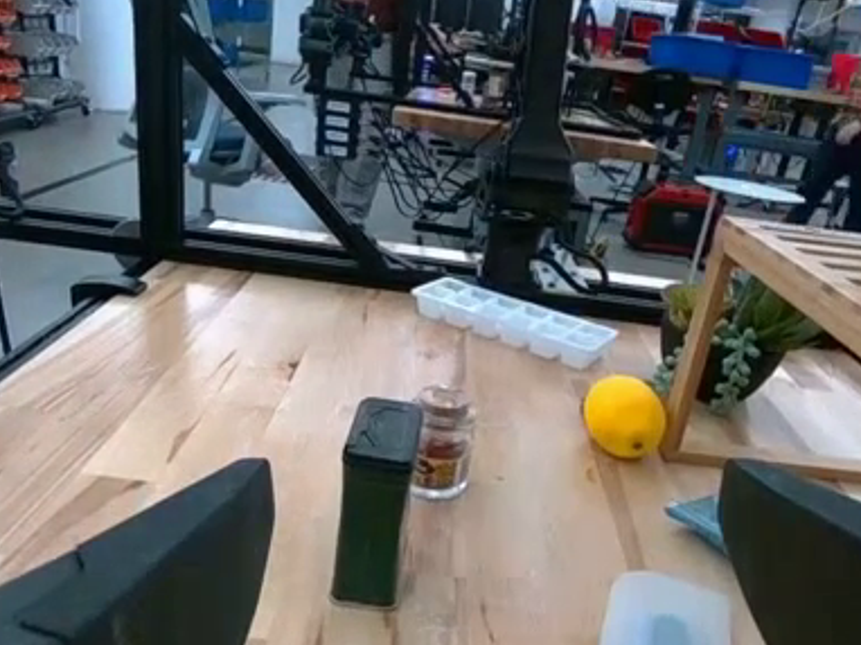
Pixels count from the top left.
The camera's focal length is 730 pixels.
1. Edge to edge, how wide is the lemon at <623, 411>, in meters?
Just about 0.05 m.
2. Which is farther out, the lemon at <623, 411> or the black lid at <382, 445>?
Probably the lemon.
